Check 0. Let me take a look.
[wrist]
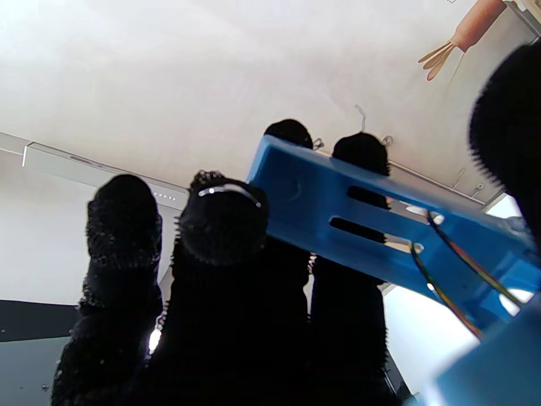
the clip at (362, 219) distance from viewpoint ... 10.2cm
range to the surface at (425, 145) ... 76.3cm
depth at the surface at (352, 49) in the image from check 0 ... 58.4cm
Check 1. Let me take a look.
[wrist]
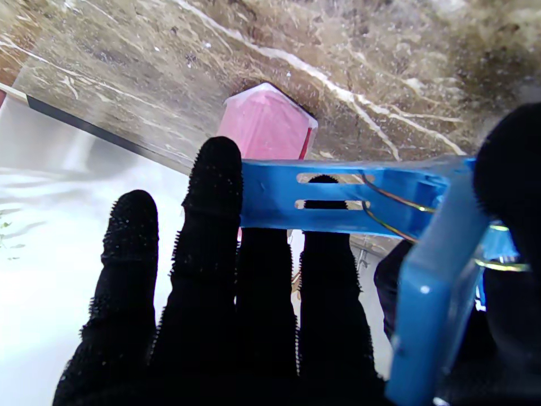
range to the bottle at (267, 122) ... 20.2cm
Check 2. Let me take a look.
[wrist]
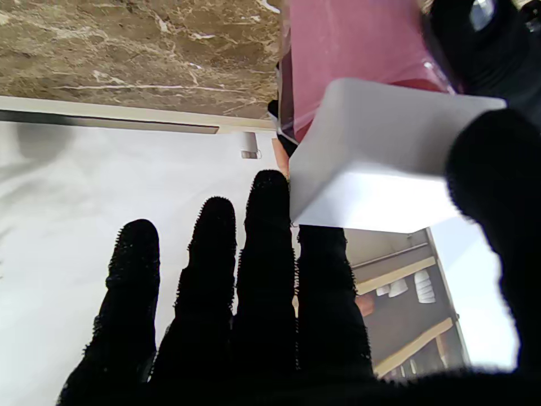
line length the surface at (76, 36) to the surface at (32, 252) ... 32.9cm
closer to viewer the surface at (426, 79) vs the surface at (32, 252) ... The surface at (426, 79)
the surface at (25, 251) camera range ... 45.9cm
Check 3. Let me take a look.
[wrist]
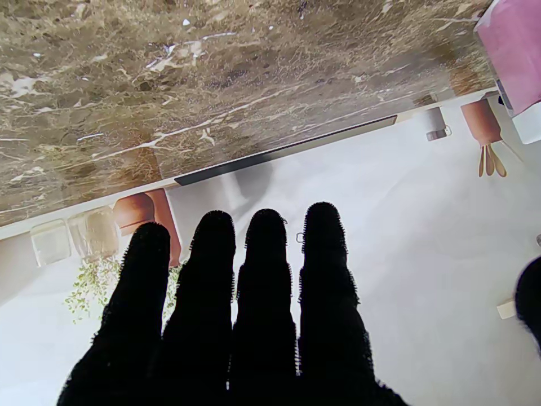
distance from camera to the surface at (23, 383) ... 53.7cm
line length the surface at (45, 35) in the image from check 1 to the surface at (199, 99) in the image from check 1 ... 13.1cm
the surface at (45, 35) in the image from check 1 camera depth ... 24.1cm
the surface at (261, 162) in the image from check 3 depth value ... 63.4cm
